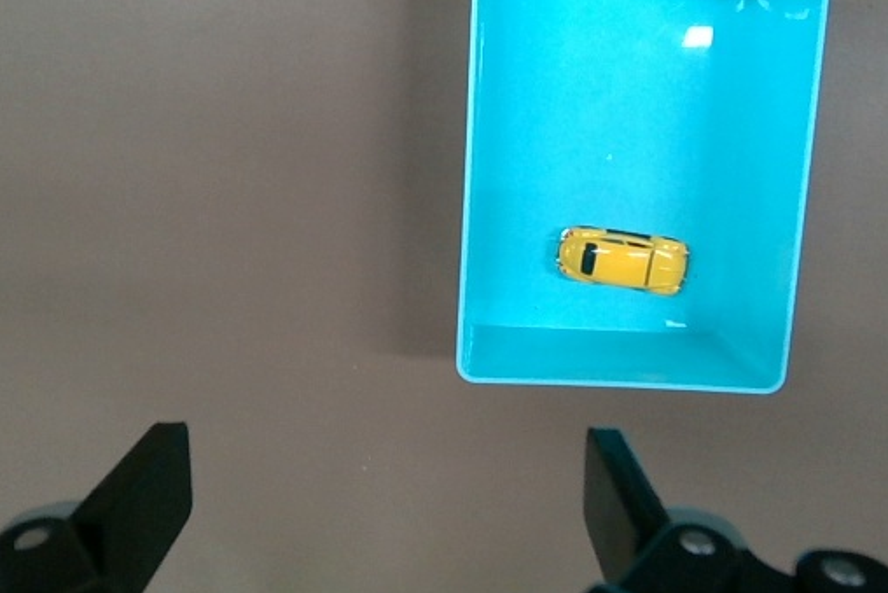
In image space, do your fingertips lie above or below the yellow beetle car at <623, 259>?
Below.

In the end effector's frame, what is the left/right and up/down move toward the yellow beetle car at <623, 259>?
Right: 16.4 centimeters, down: 3.5 centimeters.

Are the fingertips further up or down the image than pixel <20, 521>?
Up.

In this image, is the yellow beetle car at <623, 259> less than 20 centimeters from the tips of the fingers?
No.

